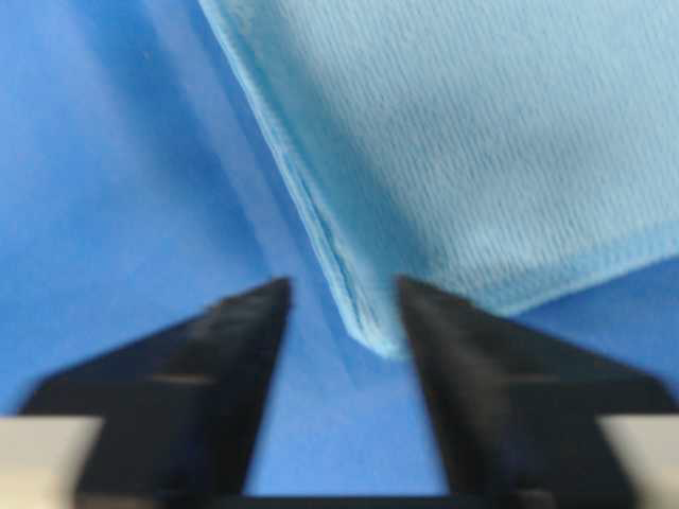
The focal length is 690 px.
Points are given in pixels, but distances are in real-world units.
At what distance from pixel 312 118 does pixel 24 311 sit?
11.6 cm

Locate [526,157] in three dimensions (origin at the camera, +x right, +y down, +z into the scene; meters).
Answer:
(0.051, -0.028, 0.182)

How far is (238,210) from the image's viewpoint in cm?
20.3

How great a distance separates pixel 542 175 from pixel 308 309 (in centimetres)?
7.6

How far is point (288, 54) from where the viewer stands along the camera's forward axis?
193 millimetres

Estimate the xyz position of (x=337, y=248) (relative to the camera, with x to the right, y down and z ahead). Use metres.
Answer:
(0.001, -0.005, 0.198)

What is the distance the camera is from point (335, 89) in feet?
0.628

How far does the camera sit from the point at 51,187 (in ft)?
0.712

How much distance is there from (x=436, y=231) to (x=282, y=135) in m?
0.052

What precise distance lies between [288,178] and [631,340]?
0.105 metres

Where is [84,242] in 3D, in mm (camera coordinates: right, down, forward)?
(-79, -7, 218)

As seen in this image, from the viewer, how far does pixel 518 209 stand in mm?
185

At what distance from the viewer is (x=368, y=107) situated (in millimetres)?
190

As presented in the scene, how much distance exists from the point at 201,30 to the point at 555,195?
0.110 m

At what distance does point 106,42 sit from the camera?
0.670ft

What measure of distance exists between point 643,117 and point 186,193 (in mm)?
128

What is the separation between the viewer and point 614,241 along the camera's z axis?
0.180m

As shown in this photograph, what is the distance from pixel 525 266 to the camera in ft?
0.612
